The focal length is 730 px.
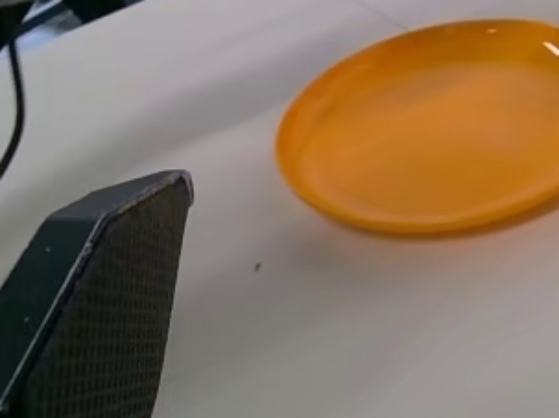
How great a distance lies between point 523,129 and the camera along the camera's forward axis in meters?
0.379

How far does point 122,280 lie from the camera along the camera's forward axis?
0.078 meters

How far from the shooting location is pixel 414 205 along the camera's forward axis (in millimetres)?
356

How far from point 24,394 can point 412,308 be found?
263mm

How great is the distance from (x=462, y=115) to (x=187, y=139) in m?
0.183

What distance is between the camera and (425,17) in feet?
1.757

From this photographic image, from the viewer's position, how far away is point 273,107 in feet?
1.607

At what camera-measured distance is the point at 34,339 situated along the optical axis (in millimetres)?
64

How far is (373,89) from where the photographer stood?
1.501ft

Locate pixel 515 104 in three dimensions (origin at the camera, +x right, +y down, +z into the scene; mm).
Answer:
(134, -60, 401)

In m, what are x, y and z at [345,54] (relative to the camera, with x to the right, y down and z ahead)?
(0.049, -0.113, 0.522)

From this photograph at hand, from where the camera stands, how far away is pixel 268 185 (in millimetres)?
417

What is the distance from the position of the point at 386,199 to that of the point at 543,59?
14.5 cm

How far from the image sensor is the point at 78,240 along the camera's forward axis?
73mm

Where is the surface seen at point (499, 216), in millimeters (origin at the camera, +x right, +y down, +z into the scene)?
(99, 3, 323)

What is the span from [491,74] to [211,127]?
7.31 inches

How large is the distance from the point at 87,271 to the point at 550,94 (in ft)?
1.226
